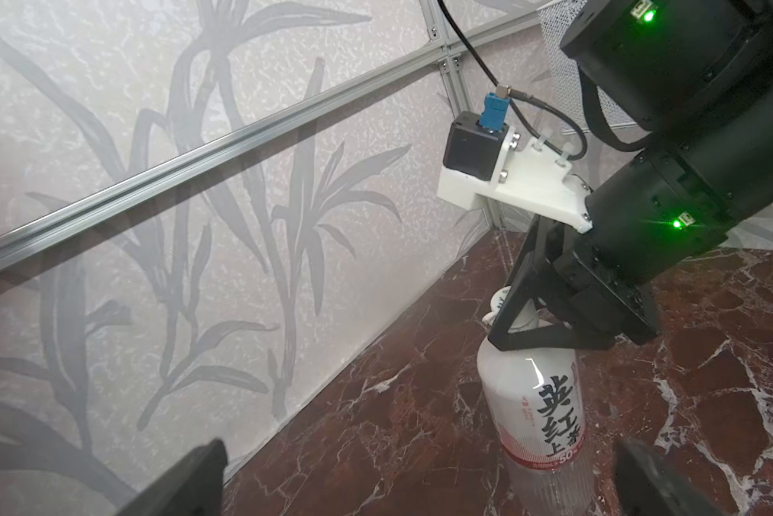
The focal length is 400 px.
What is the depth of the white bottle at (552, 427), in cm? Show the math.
True size ≈ 6.9 cm
Edge pixels: (499, 436), (586, 422)
Apparent size = √((586 − 499)² + (436 − 422)²) = 88 px
Distance from the camera = focal length × true size ÷ apparent size = 400 × 6.9 ÷ 88 = 31.4 cm
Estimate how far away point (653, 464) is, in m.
0.082
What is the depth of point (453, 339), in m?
0.646
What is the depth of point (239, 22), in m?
0.586
